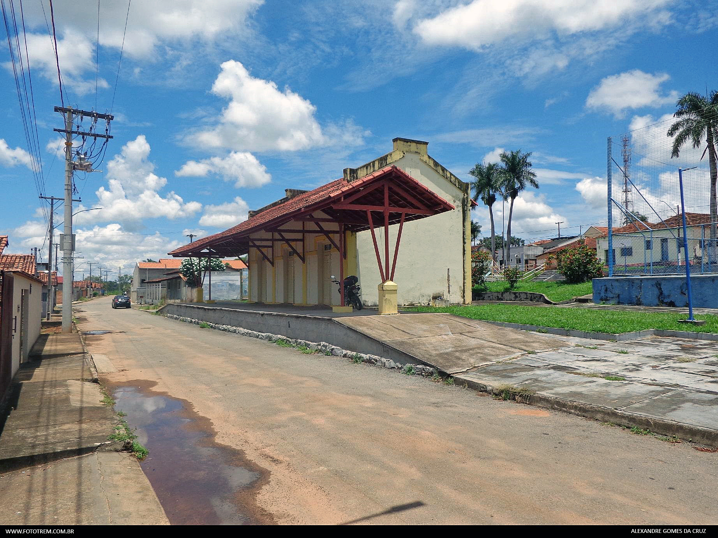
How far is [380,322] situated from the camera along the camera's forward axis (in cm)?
1236

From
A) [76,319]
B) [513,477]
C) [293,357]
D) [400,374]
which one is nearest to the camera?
[513,477]

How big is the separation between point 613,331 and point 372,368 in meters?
6.25

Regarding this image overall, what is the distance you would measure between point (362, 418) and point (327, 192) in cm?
954

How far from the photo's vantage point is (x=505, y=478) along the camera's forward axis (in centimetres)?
437

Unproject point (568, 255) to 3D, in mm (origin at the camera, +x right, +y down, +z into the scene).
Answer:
(13168, -843, 30531)

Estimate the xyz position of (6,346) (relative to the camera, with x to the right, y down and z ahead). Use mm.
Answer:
(-5711, 1253, 7887)

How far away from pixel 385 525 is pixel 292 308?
1732 cm

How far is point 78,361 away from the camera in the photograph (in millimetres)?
11305

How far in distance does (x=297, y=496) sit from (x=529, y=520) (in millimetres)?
1826

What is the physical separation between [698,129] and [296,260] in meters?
23.6

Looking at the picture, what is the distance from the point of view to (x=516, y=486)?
4199 millimetres

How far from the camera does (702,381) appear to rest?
7.47m

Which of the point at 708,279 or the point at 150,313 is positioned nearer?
the point at 708,279

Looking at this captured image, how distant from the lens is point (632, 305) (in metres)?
19.6

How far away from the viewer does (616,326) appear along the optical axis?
41.9ft

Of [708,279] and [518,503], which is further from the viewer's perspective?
[708,279]

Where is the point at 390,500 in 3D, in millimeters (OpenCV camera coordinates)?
(257, 1867, 3918)

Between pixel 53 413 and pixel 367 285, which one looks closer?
pixel 53 413

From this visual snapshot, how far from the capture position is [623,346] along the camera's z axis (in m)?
10.9

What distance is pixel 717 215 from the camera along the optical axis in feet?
90.0

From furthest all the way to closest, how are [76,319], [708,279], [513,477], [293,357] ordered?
[76,319] > [708,279] > [293,357] > [513,477]

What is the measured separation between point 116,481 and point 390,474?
2.49 meters
